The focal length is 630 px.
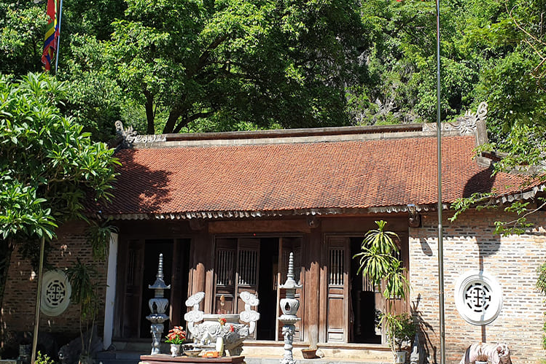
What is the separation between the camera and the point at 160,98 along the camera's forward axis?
739 inches

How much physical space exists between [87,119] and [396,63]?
44.0ft

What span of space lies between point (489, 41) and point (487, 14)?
1487 centimetres

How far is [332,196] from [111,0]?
11235 mm

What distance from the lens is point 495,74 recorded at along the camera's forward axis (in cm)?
927

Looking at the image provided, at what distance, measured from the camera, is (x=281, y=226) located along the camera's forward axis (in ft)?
41.0

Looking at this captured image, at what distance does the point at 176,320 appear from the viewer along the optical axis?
13235 millimetres

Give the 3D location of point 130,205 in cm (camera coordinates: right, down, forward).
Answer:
(-285, 47, 1290)

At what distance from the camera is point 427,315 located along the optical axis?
440 inches

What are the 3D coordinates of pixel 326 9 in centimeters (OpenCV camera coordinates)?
(167, -534, 1945)

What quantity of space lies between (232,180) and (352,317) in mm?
3781

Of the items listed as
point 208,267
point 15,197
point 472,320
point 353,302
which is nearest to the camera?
point 15,197

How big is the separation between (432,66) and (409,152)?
9959 millimetres

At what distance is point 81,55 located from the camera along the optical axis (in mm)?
16063

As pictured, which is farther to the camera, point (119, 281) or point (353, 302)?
point (353, 302)

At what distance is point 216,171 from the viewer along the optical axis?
14.1 meters

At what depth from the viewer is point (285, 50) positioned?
63.9 ft

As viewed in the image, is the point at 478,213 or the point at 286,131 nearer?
the point at 478,213

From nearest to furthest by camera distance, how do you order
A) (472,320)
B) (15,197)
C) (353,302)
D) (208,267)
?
(15,197), (472,320), (208,267), (353,302)

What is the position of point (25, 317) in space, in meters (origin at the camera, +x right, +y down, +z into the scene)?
(-5.09, 2.79, 13.41)

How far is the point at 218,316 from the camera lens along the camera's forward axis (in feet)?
32.7

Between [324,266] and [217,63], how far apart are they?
377 inches

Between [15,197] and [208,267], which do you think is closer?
[15,197]
